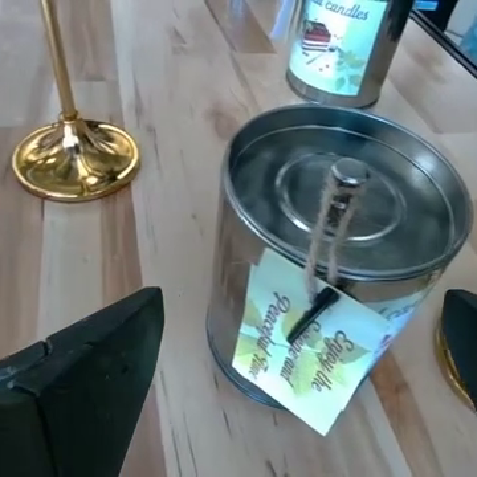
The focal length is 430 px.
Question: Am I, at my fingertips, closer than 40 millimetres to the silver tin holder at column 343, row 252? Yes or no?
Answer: Yes

